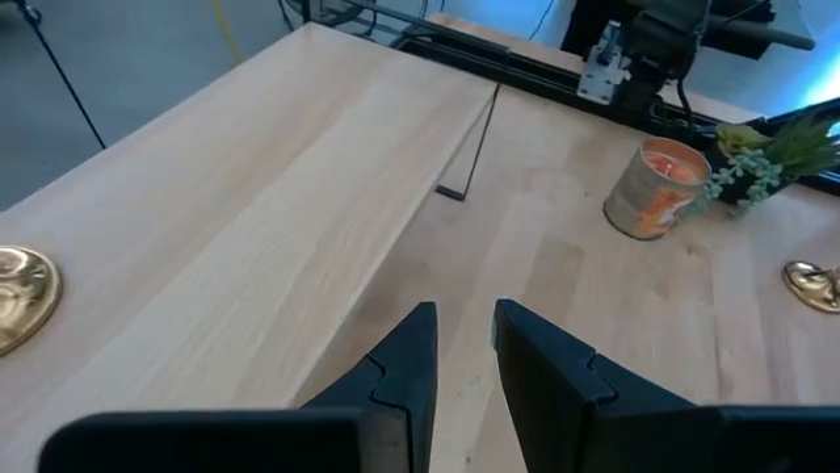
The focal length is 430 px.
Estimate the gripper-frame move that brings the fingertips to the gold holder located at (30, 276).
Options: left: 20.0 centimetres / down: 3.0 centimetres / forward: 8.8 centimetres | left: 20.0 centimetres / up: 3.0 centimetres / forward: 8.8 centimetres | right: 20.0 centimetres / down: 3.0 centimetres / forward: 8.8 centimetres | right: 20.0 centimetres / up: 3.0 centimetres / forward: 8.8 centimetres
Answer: left: 20.0 centimetres / down: 3.0 centimetres / forward: 8.8 centimetres
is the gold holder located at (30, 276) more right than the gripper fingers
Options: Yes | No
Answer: No
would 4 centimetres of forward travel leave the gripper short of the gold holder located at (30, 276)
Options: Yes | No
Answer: Yes
